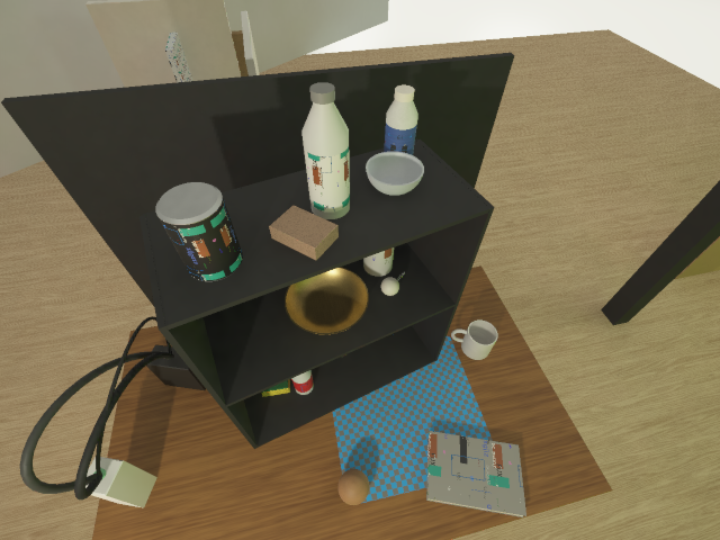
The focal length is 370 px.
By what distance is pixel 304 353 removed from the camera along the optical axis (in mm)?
713

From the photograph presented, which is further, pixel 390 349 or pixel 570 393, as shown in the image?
pixel 570 393

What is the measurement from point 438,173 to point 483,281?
0.629 metres

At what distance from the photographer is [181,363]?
85.8 cm

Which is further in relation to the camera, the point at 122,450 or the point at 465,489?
the point at 122,450

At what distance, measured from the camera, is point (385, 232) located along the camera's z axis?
54.9 cm

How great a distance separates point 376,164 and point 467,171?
61.7 centimetres

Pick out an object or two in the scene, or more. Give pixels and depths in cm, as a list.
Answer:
- bottle (326, 154): 47.9 cm
- can (200, 230): 41.7 cm
- book (475, 474): 80.7 cm
- bowl (327, 302): 78.6 cm

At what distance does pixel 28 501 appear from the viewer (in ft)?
4.907

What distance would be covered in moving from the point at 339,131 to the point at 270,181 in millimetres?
203

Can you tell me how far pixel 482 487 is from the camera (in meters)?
0.791

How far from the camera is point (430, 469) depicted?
2.665 feet

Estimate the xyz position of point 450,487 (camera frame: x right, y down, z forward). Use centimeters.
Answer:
(19.4, 46.7, 79.1)

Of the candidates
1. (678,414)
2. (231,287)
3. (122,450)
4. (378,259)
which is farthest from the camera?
(678,414)

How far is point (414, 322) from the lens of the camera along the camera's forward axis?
76.1cm

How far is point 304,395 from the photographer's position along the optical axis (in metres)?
0.931

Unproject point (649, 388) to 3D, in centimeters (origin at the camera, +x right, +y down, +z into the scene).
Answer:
(142.7, 58.5, 181.6)

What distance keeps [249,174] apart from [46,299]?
1954 mm
